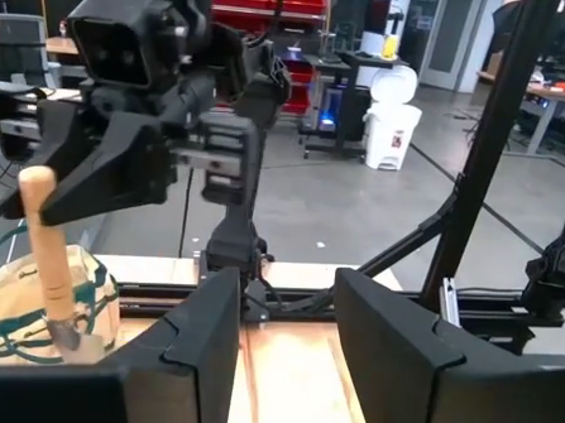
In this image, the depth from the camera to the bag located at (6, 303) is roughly 52.9 cm.
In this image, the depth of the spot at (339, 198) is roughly 335.0 cm.
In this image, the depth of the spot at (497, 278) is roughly 254.7 cm.
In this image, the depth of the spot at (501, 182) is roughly 411.4 cm.
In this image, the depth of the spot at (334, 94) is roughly 421.6 cm.
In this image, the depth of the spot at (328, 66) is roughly 375.2 cm.
